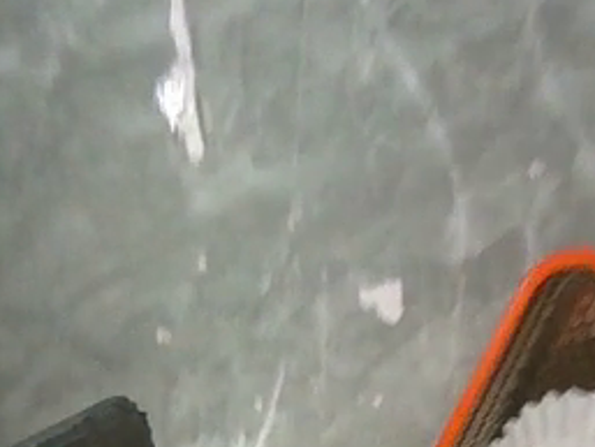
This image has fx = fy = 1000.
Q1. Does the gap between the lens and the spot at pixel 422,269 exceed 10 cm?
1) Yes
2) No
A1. 1

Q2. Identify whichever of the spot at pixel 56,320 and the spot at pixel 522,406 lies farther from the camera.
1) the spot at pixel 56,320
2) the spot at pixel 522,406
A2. 1

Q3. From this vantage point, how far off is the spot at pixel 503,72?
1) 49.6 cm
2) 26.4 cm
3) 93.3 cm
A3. 2

